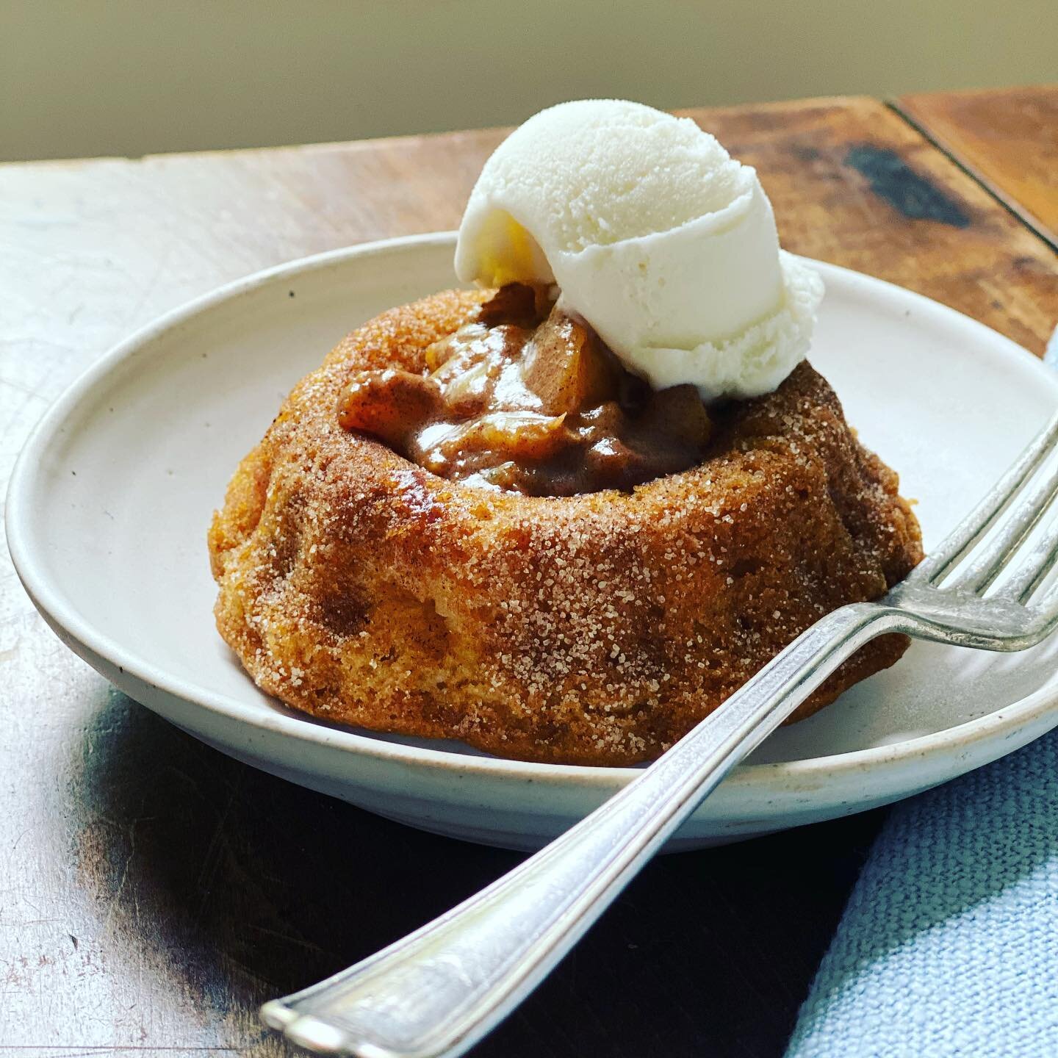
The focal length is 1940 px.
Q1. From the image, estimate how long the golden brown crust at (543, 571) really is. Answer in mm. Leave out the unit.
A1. 102

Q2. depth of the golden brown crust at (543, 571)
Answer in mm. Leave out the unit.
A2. 276

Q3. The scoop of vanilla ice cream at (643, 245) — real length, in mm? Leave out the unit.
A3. 55

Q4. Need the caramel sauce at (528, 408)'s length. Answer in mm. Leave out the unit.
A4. 55

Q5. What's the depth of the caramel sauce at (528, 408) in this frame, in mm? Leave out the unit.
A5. 291

